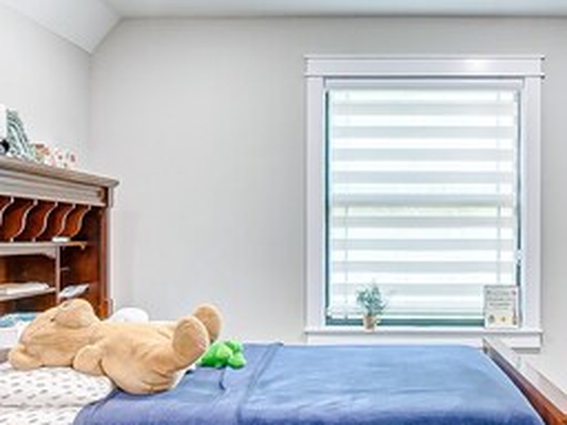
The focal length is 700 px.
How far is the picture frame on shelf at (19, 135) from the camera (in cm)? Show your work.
Edge pixels: (12, 109), (24, 159)
Real size ≈ 23.7 cm
Size in the image = sqrt((24 - 12)^2 + (159 - 109)^2) = 51 px
Depth = focal length * real size / size in the image = 700 * 23.7 / 51 = 325.3 cm
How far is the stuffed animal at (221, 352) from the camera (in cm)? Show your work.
Edge pixels: (197, 362), (246, 363)
Real size ≈ 21.4 cm
Size in the image = sqrt((246 - 197)^2 + (363 - 362)^2) = 49 px
Depth = focal length * real size / size in the image = 700 * 21.4 / 49 = 305.7 cm
